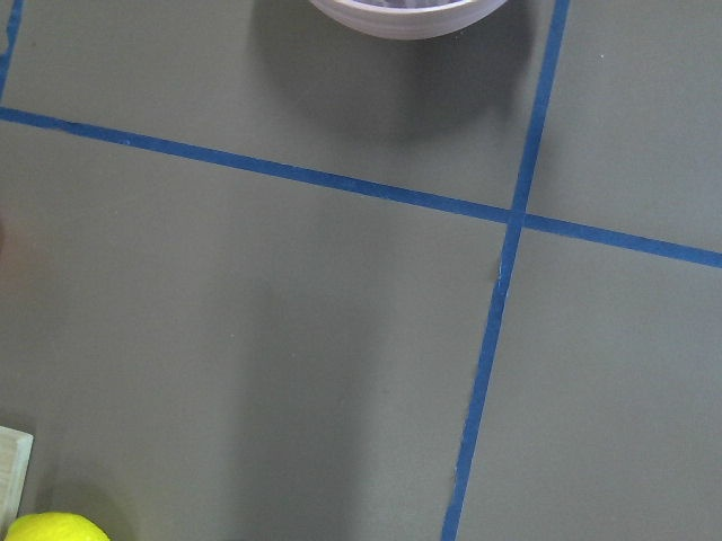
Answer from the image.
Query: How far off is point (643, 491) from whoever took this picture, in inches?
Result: 13.9 in
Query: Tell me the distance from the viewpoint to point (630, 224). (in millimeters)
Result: 360 mm
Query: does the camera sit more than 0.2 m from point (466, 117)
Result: yes
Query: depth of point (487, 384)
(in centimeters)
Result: 36.2 cm
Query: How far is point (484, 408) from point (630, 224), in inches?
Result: 6.4 in
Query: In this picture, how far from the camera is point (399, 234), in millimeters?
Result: 371 mm
